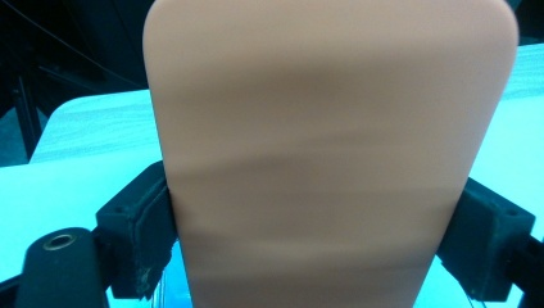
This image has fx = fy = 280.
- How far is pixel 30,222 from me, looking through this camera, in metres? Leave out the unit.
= 0.184
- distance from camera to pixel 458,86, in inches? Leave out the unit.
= 2.3
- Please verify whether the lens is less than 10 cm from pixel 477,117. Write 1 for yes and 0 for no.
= 1
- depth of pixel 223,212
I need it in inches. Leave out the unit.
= 3.0
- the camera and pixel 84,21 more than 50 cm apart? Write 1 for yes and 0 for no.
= 1
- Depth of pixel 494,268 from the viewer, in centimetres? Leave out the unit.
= 6.8
